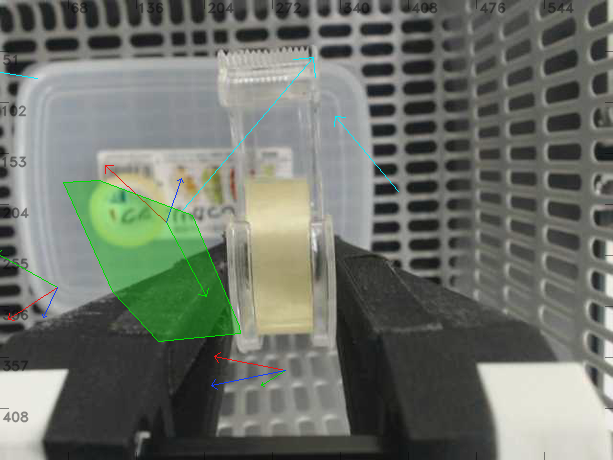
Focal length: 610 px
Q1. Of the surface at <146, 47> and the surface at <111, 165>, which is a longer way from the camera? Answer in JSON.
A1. {"answer": "surface at <146, 47>"}

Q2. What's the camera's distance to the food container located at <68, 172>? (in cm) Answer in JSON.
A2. {"answer_cm": 35.5}

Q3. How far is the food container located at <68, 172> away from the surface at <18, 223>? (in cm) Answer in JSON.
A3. {"answer_cm": 4.1}

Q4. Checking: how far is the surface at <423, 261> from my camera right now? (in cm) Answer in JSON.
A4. {"answer_cm": 45.7}

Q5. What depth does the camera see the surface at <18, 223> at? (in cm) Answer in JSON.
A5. {"answer_cm": 35.4}

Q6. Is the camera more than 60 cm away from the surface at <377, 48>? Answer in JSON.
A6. {"answer": false}

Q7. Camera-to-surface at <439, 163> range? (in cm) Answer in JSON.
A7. {"answer_cm": 44.2}

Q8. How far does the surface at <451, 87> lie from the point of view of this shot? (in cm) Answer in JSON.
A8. {"answer_cm": 44.1}

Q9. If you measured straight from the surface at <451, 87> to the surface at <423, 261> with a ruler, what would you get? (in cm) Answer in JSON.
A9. {"answer_cm": 12.9}

